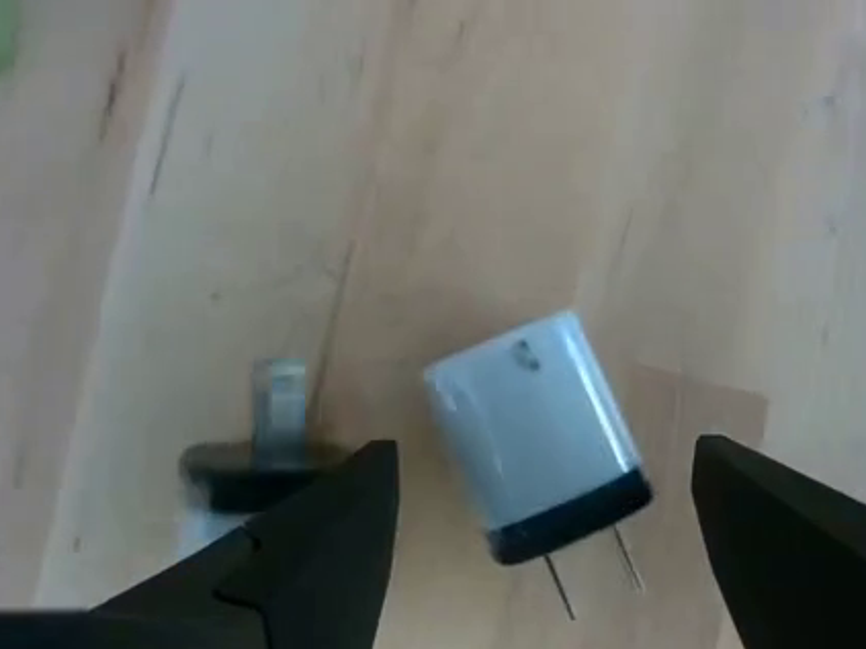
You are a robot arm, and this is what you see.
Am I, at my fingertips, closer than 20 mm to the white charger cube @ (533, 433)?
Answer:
Yep
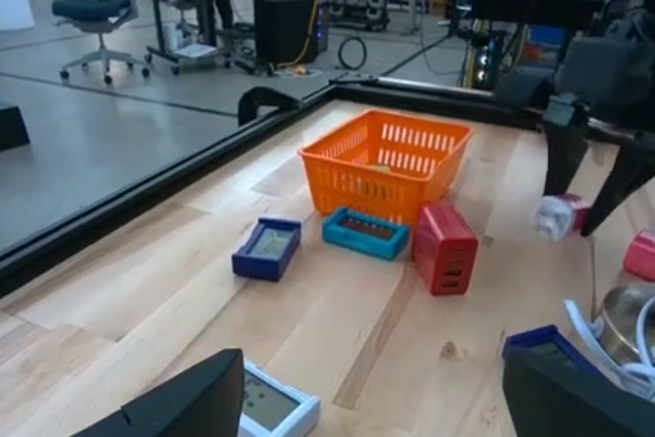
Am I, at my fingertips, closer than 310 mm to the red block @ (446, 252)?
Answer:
Yep
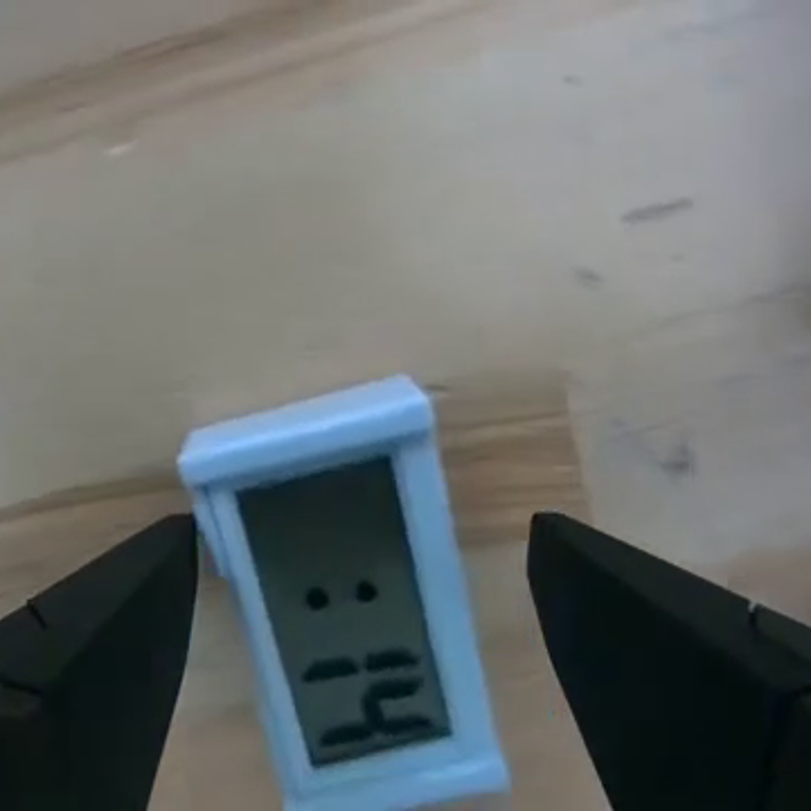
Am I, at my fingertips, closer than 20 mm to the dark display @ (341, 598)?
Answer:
Yep
